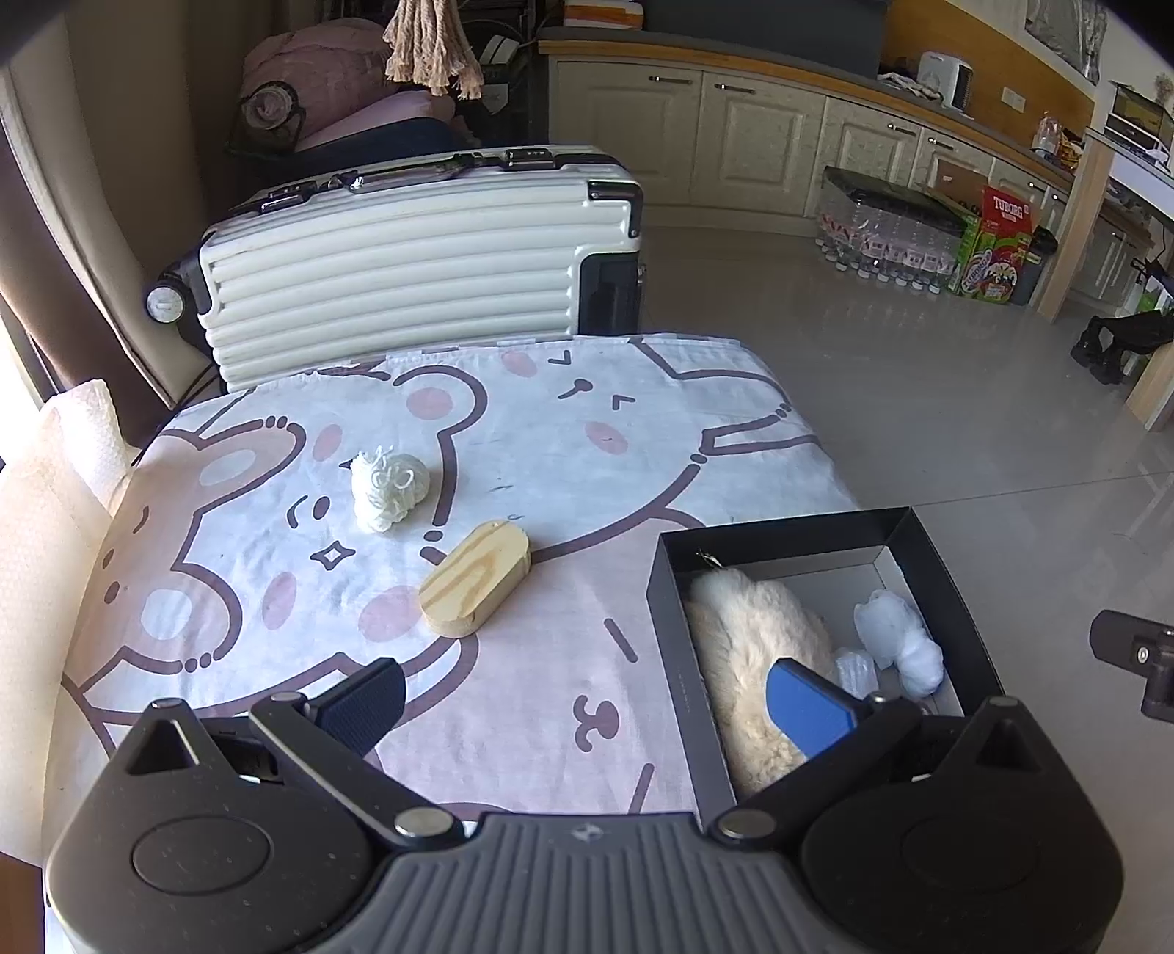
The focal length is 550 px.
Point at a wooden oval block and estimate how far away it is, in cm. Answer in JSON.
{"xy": [478, 577], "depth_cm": 35.8}
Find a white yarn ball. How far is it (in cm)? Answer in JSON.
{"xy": [386, 489], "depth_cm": 38.3}
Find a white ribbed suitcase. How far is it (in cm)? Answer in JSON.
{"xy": [412, 257], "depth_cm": 47.1}
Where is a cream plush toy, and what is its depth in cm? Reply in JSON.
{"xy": [749, 646], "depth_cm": 27.8}
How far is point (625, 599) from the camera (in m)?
0.376
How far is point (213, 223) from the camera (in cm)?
44.1
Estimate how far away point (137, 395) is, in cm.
46.6
